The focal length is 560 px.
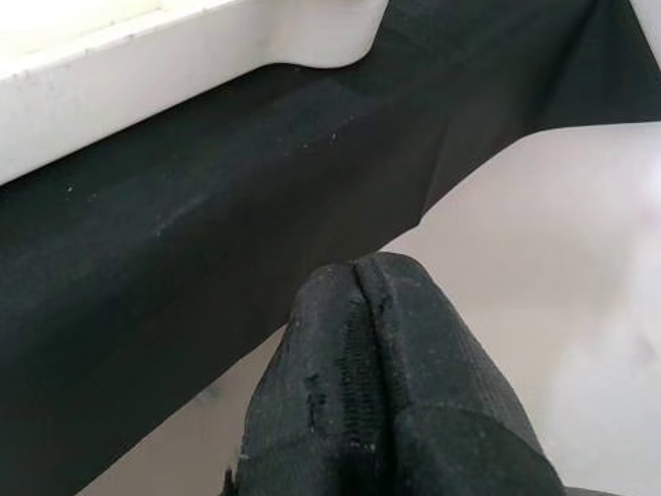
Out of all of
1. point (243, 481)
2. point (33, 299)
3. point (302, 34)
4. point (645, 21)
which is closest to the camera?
point (243, 481)

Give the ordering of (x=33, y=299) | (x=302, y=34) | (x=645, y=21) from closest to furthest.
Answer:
1. (x=33, y=299)
2. (x=302, y=34)
3. (x=645, y=21)

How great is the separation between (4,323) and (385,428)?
14.5 centimetres

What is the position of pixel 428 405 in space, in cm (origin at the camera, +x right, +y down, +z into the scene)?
(1.1, 1.7, 6.1)

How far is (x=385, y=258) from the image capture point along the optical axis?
0.090 metres

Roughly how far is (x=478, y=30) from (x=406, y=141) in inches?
3.37

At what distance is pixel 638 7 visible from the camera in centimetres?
36.9

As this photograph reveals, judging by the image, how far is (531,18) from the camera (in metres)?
0.340

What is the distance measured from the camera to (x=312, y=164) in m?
0.234

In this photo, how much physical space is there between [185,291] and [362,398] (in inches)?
6.31

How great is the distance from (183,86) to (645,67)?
13.00 inches

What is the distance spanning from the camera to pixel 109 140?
0.677 ft

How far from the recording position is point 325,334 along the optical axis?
0.071m

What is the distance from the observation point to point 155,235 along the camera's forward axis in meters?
0.189

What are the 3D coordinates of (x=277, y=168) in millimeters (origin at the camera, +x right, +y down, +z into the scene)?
(-21, -32, 219)

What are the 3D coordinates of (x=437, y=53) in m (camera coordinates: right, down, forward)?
(0.056, -0.102, 0.287)

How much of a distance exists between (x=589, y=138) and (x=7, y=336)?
0.424 m

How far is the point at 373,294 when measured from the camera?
3.13 inches

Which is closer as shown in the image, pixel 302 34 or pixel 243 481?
pixel 243 481

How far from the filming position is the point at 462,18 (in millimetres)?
310

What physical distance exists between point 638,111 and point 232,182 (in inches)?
13.22

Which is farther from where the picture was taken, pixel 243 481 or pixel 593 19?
pixel 593 19

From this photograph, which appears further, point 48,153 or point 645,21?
point 645,21
